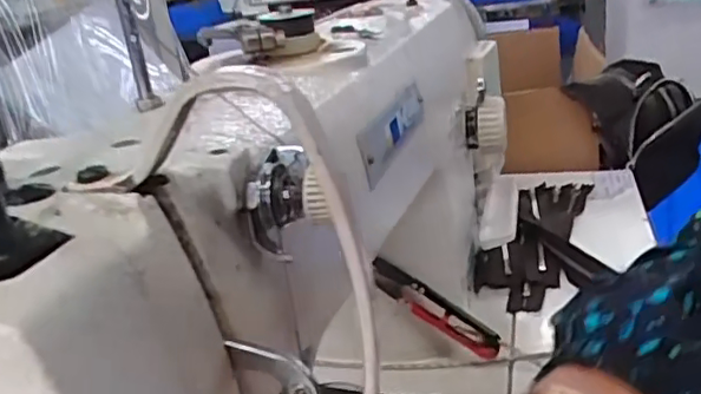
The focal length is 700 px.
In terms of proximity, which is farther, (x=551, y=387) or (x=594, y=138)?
(x=594, y=138)

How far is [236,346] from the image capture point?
165mm

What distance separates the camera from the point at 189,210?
0.16 meters

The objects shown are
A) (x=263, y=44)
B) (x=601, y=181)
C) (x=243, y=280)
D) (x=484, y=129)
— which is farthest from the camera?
(x=601, y=181)

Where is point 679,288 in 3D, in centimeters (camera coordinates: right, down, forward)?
(15.1, 4.2, 31.7)

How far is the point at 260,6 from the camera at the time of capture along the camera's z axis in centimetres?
246.1

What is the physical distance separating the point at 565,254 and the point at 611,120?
203mm

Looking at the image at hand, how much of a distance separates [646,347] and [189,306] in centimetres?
22.3

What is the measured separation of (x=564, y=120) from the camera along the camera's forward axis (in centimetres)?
68.5

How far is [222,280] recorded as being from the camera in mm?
169

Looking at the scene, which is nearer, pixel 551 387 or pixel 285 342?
pixel 285 342

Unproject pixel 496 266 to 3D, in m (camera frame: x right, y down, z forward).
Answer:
(0.115, 0.054, 0.546)

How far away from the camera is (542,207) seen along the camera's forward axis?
0.65 metres

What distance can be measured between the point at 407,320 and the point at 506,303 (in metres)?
0.11

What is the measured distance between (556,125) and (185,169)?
0.56 meters

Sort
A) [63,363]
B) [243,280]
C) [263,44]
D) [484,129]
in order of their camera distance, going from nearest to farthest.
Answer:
[63,363]
[243,280]
[263,44]
[484,129]

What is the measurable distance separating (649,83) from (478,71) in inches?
10.50

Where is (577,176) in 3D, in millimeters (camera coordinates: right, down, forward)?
(233, -21, 710)

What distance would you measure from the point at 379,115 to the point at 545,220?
1.256 ft

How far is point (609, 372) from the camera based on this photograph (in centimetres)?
29.6

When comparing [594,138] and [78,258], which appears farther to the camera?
[594,138]

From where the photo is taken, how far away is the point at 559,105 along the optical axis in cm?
67.7

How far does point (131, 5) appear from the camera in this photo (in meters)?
0.64
